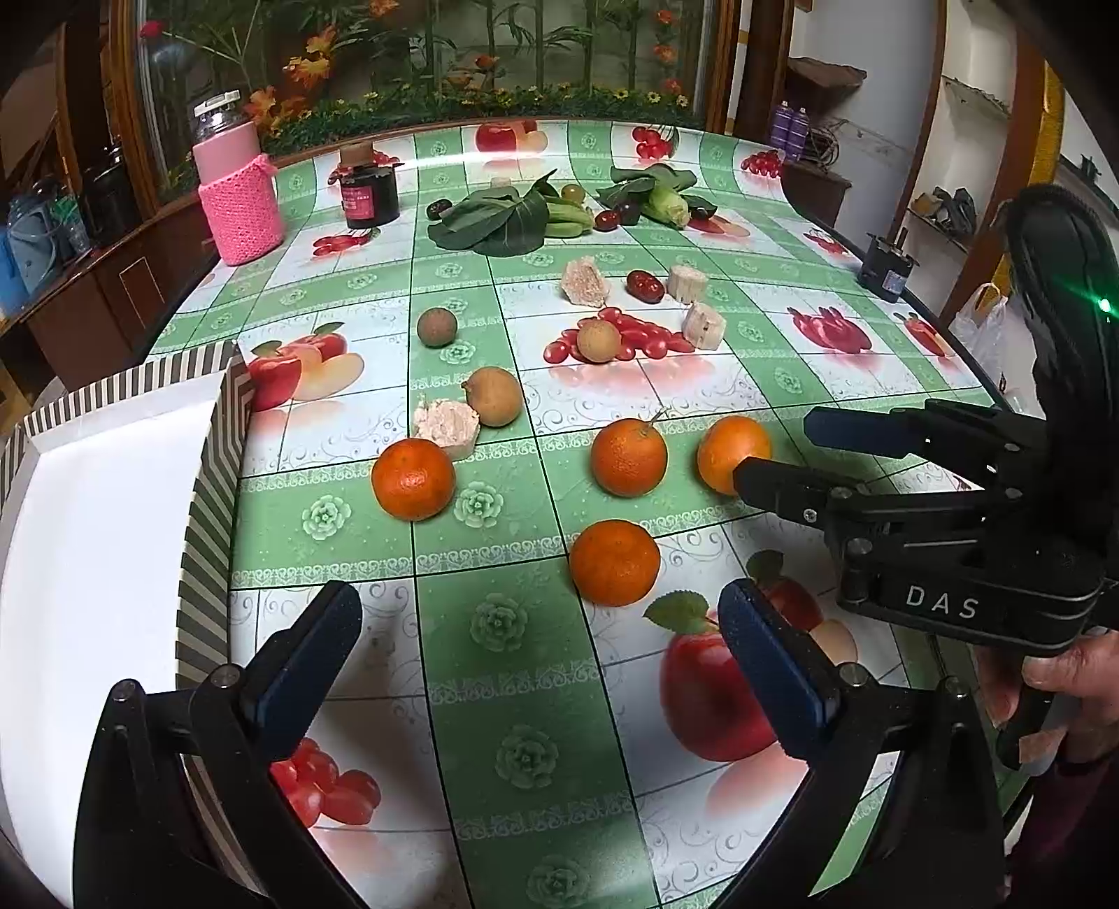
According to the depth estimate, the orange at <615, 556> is 5.3 in from the camera.
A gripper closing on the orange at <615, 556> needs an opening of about 1.2 in.
